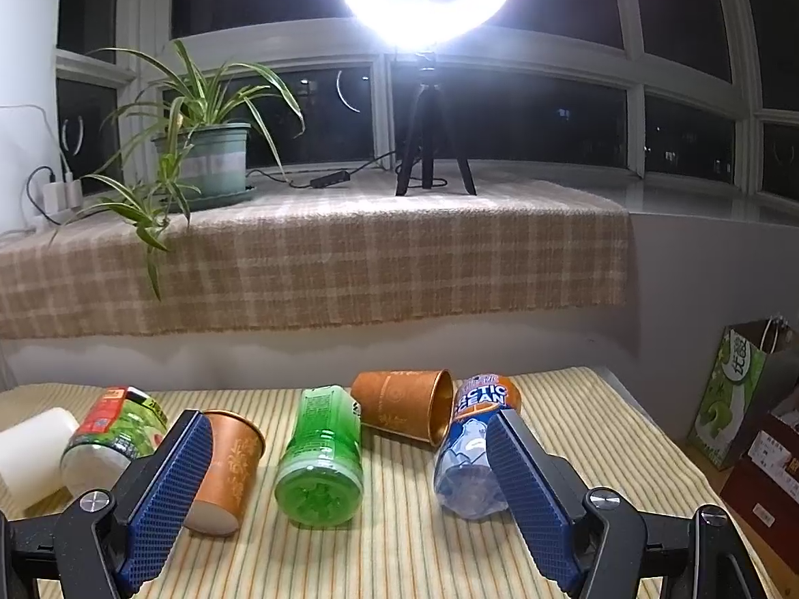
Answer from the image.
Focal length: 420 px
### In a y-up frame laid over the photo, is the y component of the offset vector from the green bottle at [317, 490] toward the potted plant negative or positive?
positive

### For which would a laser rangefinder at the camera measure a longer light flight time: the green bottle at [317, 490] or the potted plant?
the potted plant

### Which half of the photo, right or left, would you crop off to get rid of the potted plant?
left

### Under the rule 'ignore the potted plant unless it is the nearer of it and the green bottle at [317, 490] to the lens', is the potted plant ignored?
yes

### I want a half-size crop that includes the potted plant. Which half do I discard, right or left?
right

